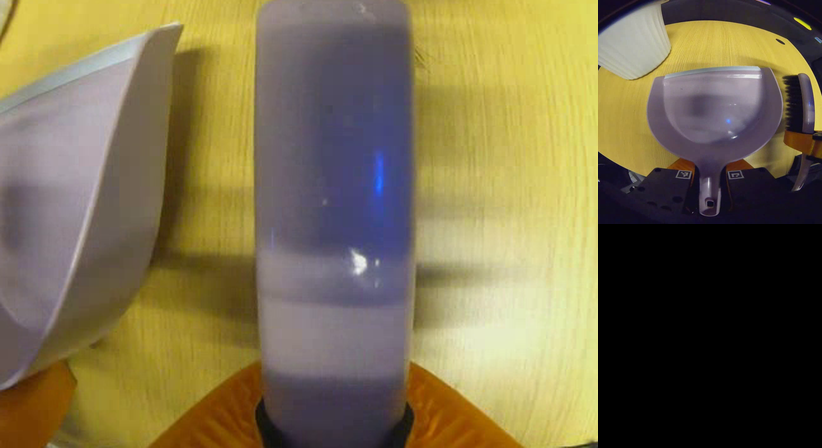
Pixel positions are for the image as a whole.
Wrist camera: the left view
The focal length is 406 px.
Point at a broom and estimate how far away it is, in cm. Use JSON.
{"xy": [333, 222], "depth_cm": 8.4}
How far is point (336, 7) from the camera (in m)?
0.079
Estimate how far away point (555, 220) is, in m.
0.152
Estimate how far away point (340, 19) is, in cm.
7.9
